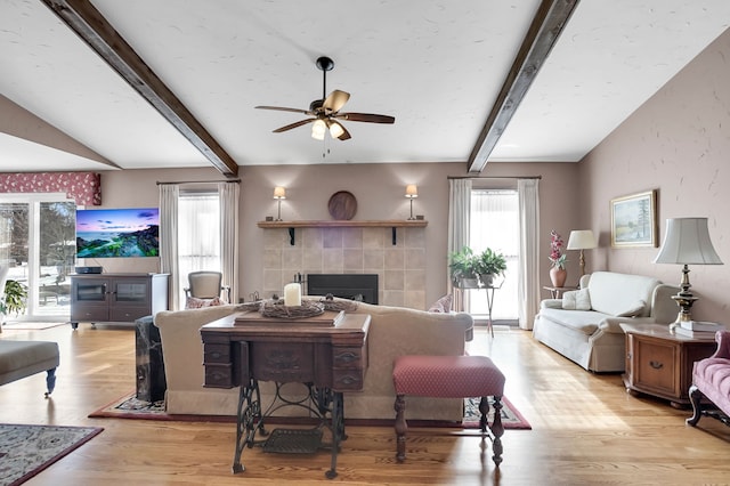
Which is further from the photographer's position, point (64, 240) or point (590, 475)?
point (64, 240)

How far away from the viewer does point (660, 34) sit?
3.09 meters

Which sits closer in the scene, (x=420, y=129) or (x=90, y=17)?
(x=90, y=17)

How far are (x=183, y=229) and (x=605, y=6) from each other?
5883 millimetres

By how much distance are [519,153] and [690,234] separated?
2.98 m

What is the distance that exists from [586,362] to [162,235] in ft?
19.3

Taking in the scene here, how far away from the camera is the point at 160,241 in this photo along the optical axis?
5863mm

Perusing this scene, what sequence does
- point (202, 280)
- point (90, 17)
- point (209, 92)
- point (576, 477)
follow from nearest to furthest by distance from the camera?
point (576, 477) < point (90, 17) < point (209, 92) < point (202, 280)

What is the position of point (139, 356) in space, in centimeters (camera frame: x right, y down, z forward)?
(-167, 84, 279)

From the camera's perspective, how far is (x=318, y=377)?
1848 mm

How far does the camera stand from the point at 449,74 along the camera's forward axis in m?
3.68

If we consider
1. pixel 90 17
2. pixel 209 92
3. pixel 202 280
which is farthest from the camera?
pixel 202 280

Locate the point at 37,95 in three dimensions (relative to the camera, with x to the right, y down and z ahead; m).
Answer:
(-3.57, -1.61, 4.10)

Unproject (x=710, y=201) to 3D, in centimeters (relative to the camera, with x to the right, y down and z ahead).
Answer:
(298, -36, 325)

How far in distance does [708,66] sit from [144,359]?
5.14 meters

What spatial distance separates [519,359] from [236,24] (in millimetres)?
4142

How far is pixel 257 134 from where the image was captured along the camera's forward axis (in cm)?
494

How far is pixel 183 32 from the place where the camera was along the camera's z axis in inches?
127

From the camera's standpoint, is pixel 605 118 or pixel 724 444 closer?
pixel 724 444

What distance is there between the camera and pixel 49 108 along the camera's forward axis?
4375 millimetres

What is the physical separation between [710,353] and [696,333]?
0.49ft

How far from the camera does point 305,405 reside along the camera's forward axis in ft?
8.11

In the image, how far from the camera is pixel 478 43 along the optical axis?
3.28m
